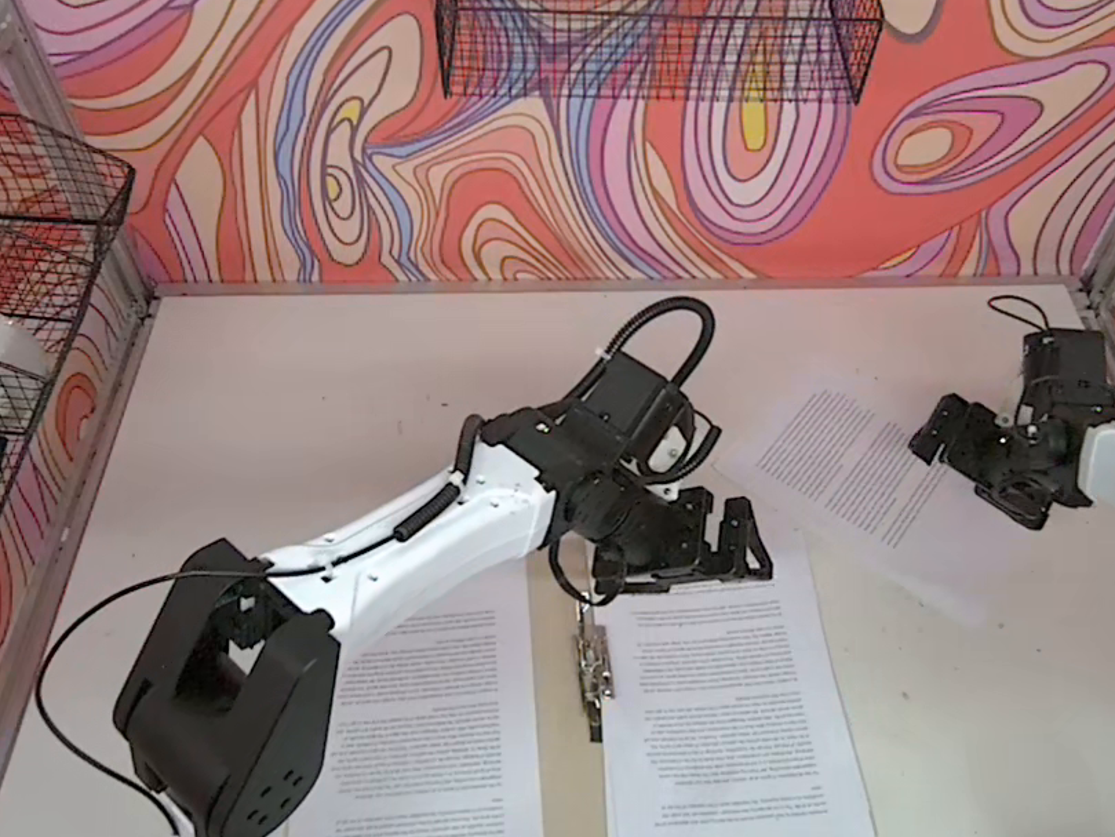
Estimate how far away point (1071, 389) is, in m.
0.80
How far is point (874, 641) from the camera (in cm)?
94.3
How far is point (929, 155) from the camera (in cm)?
115.1
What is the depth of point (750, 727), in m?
0.89
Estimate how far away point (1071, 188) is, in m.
1.20
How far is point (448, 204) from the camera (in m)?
1.19
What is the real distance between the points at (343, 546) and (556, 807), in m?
0.43
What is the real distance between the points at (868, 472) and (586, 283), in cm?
42.4
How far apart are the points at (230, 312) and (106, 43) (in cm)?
34.5
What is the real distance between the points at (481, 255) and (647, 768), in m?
0.64
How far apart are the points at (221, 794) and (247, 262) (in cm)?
87.8
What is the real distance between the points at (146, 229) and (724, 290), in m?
0.70
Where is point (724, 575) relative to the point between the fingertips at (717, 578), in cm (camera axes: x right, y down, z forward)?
-0.8, -2.1, -9.7
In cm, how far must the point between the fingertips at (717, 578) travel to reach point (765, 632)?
13.6
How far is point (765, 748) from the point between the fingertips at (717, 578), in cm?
16.7
